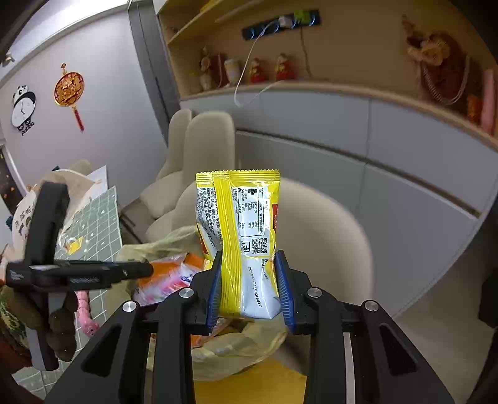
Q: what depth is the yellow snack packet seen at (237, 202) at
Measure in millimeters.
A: 112 millimeters
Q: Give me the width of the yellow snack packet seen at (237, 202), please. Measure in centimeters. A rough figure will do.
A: 5 centimeters
